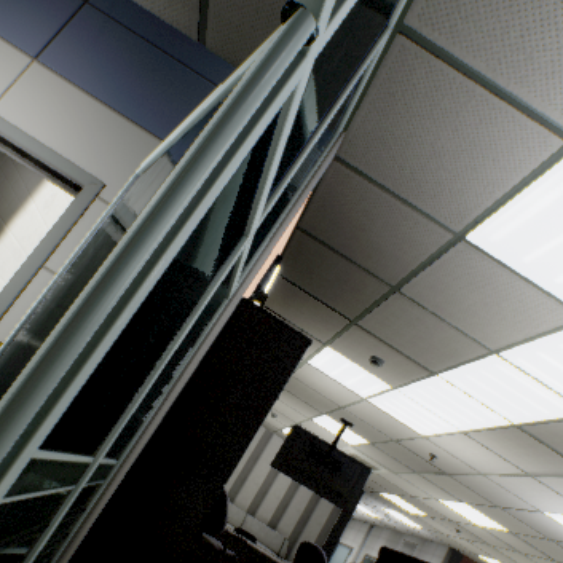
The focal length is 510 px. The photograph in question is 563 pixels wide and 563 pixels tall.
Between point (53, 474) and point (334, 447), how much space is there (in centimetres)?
738

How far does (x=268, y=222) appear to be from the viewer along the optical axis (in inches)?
107

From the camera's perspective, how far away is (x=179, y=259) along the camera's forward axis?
4.12 ft

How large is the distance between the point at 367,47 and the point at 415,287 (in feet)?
7.40

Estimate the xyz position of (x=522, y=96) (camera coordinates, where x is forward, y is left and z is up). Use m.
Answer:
(2.59, -1.08, 0.80)

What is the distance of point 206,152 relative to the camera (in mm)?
991

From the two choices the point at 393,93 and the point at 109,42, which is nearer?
the point at 393,93

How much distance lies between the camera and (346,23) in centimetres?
162

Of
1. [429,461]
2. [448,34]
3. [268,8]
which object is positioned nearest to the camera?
[448,34]

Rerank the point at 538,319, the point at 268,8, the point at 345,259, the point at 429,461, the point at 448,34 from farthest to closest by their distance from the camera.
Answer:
the point at 429,461
the point at 345,259
the point at 538,319
the point at 268,8
the point at 448,34

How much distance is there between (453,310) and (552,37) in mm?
2261

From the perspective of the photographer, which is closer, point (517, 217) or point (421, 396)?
point (517, 217)

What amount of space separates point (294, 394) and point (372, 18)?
7.59m

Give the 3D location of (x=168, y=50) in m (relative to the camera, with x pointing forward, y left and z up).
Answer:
(3.33, 0.70, 1.35)

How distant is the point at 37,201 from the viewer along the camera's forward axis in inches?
271

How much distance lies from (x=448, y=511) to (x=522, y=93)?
9643mm

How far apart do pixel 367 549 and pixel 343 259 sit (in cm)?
1708

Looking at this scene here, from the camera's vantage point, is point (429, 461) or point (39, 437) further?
point (429, 461)

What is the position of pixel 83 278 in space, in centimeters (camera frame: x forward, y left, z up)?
(118, 47, 0)

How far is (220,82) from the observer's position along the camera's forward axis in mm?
3330

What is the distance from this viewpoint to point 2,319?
2.55 metres

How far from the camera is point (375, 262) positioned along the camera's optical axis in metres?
4.27

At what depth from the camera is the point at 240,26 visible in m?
3.12
